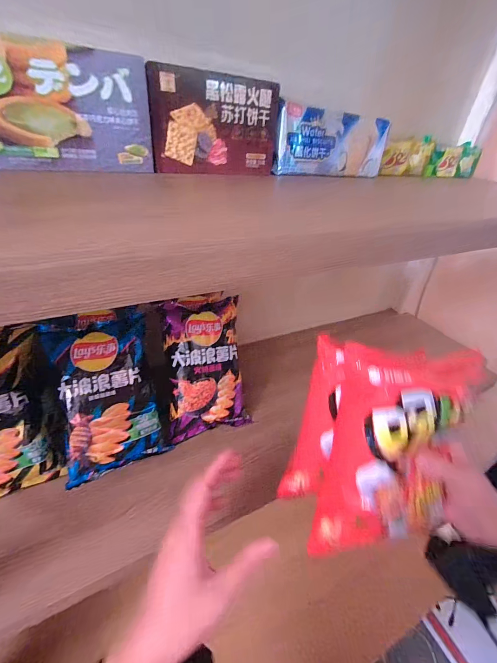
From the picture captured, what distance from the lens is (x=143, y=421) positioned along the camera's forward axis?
15.29 inches

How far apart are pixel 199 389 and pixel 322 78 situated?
538mm

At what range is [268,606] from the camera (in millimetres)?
490

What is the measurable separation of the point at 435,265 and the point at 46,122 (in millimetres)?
845

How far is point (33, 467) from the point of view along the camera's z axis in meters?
0.35

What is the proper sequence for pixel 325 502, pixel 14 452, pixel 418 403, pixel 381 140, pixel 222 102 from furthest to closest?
pixel 381 140 > pixel 14 452 > pixel 222 102 > pixel 325 502 > pixel 418 403

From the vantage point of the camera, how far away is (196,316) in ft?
1.39

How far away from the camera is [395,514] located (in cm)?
24.3

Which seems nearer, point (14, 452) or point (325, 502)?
point (325, 502)

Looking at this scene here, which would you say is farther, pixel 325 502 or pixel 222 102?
pixel 222 102

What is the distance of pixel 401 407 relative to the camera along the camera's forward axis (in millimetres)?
222

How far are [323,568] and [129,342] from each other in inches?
20.59

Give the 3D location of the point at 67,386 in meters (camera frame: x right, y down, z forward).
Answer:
(-0.221, 0.067, 0.353)

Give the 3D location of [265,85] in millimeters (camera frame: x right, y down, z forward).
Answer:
(18, -263, 309)

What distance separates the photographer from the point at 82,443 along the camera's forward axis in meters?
0.35

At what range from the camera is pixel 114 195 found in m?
0.47

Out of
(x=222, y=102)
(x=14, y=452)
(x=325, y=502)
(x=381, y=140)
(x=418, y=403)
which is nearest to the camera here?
(x=418, y=403)

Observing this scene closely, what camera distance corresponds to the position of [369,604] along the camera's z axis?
0.48 meters

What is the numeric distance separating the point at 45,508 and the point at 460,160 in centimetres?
88.1

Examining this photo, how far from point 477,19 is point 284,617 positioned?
3.569ft

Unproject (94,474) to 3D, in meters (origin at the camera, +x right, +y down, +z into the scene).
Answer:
(-0.199, 0.184, 0.373)

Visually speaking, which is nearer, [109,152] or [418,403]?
[418,403]

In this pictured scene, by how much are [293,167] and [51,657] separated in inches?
32.71
